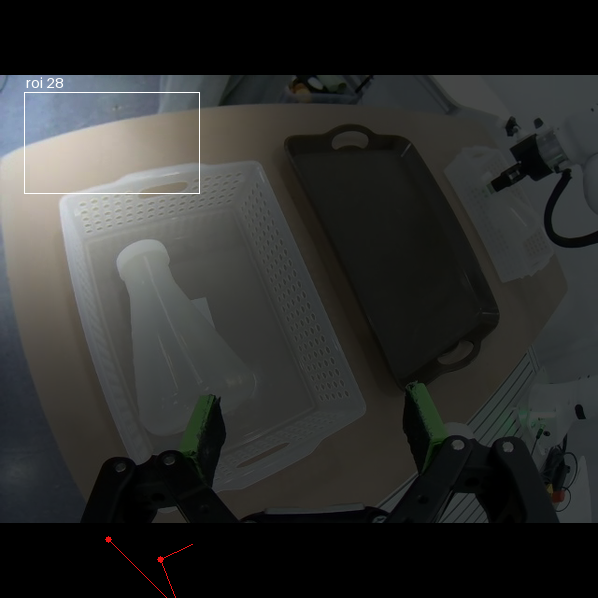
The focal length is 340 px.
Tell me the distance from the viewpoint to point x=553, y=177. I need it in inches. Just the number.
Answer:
43.9
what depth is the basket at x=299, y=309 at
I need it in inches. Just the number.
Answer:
13.8
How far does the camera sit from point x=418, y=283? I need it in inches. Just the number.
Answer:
19.2
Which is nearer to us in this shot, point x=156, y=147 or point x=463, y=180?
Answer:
point x=156, y=147
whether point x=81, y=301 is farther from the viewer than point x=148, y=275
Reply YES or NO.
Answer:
NO
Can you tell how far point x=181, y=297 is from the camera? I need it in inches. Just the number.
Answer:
11.4
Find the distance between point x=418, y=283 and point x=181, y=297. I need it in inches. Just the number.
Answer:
13.7
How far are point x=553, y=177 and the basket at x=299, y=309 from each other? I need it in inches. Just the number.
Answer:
57.9
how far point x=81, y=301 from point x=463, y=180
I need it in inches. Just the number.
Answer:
26.3
